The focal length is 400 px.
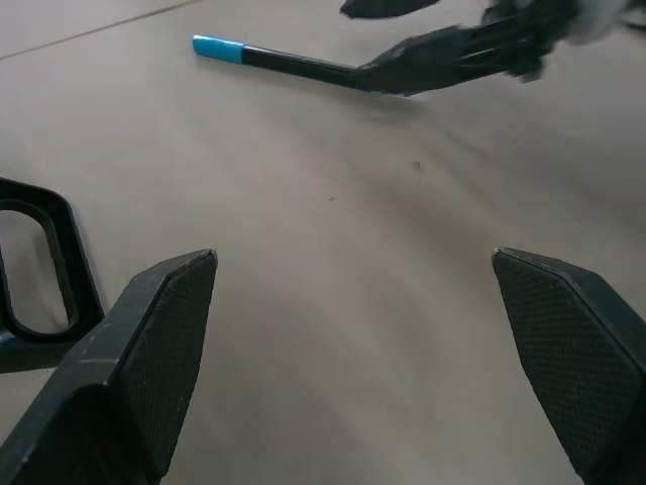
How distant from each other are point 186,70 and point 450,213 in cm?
17.5

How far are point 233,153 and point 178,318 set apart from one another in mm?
143

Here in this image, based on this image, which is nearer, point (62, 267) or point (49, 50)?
point (62, 267)

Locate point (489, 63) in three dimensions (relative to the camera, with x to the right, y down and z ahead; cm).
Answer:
(8.0, -8.7, 19.1)

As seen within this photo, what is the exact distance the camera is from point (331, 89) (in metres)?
0.24

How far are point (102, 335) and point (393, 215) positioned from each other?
0.15 m

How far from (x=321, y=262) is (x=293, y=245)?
15 mm

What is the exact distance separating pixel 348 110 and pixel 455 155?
65 mm

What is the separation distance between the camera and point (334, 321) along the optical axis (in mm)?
156

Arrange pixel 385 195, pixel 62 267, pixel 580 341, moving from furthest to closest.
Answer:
pixel 385 195 → pixel 62 267 → pixel 580 341

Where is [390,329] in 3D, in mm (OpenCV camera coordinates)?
(26, 34, 157)

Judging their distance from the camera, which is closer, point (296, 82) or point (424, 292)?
point (424, 292)

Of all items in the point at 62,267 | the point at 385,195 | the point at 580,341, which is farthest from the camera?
the point at 385,195

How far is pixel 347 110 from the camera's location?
0.748 ft

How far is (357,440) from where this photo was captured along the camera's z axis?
0.429 ft

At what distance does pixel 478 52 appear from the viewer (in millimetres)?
189

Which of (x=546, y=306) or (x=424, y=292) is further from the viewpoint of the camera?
(x=424, y=292)

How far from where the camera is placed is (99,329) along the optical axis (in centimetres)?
6.2

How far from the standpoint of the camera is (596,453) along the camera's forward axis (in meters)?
0.07

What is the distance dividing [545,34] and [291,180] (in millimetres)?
134

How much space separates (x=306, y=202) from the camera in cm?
19.1

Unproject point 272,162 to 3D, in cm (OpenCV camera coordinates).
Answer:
(-2.6, -4.1, 20.2)

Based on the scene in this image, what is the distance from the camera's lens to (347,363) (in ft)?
0.48
